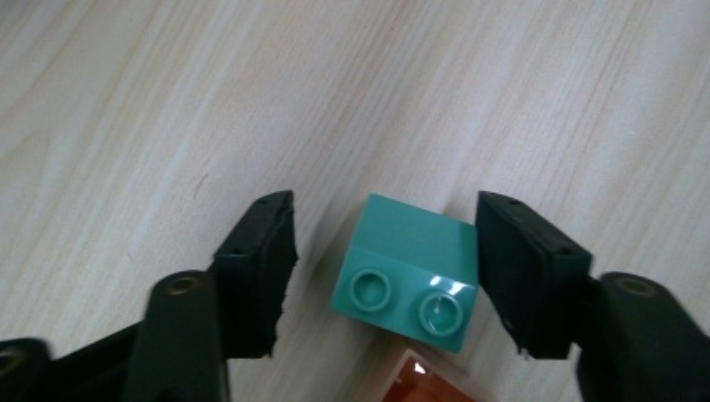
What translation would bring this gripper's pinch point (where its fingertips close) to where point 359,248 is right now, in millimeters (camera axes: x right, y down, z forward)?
(-9, 3, -31)

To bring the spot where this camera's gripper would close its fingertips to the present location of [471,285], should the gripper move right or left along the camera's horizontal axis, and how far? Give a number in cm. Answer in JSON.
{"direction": "right", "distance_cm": 1.7}

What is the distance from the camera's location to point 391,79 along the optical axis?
4.83 inches

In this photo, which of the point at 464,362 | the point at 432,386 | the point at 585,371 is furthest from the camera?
the point at 464,362

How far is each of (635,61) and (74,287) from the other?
0.20 metres

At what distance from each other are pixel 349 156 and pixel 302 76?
0.107 ft

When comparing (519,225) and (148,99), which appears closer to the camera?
(519,225)

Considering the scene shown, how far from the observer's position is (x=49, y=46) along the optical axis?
0.13 meters

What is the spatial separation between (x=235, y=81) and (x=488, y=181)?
0.09 metres

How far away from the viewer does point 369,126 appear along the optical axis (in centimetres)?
12.1

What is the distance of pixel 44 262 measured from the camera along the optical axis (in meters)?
0.12

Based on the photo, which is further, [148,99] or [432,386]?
[148,99]

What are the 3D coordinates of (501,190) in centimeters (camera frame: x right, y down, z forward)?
(4.7, -0.4, 11.6)

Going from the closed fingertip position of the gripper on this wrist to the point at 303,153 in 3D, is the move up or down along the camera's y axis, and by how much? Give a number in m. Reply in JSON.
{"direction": "up", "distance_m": 0.023}

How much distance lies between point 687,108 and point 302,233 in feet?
0.43

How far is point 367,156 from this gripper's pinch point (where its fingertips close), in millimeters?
23

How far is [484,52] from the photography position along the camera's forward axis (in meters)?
0.12

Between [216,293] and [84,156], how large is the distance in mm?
93

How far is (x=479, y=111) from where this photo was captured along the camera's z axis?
12.0cm

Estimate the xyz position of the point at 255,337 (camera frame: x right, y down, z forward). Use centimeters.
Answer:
(-2.0, 2.7, 7.1)

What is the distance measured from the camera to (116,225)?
0.12m

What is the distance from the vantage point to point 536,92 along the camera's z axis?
120mm

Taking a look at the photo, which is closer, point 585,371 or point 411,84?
point 585,371

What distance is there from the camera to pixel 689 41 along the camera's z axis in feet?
0.39

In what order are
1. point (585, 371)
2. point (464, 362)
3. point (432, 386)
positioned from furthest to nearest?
point (464, 362) → point (432, 386) → point (585, 371)

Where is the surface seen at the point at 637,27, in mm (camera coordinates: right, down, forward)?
(95, -58, 121)

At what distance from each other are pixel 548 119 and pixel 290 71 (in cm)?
8.7
